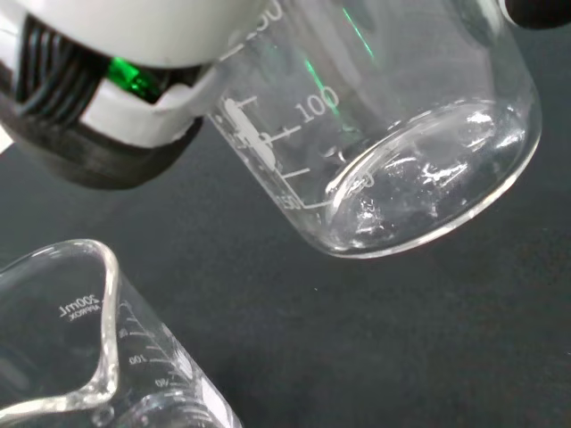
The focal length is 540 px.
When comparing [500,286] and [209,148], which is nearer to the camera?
[500,286]

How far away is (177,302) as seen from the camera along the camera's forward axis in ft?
0.976

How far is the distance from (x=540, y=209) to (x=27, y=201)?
402 mm

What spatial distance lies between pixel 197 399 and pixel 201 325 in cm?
8.1

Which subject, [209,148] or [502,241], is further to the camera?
[209,148]

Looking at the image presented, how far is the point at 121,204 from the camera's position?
0.405 metres

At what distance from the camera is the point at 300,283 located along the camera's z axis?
0.273 m

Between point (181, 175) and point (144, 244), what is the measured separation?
73 mm

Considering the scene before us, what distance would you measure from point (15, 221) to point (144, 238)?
157 millimetres

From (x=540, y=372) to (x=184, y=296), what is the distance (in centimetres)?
18.0

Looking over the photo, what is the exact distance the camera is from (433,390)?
0.672 ft

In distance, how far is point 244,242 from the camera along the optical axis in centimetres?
31.5

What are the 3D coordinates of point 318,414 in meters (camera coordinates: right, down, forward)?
(0.012, 0.078, 0.215)

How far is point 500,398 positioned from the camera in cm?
19.3

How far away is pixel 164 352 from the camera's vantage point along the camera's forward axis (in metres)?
0.190

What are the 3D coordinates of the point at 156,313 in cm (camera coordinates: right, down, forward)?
(-7.2, 5.4, 29.8)

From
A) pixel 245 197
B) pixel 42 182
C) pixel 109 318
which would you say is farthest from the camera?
pixel 42 182

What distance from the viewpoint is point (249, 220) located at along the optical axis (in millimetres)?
330

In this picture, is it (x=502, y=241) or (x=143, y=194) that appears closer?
(x=502, y=241)

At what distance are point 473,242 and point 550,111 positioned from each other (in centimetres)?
10.4

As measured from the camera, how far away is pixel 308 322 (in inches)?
9.92

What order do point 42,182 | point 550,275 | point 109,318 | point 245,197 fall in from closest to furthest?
point 109,318
point 550,275
point 245,197
point 42,182

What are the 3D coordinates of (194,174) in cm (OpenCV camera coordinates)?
(-6.8, -3.0, 39.9)
